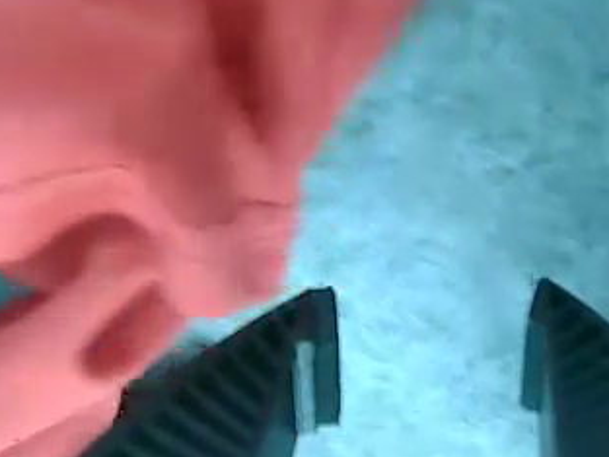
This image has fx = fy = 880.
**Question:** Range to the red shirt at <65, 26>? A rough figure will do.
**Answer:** 14 cm

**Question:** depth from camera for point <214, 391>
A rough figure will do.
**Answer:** 11 cm

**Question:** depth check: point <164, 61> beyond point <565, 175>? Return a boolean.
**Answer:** false

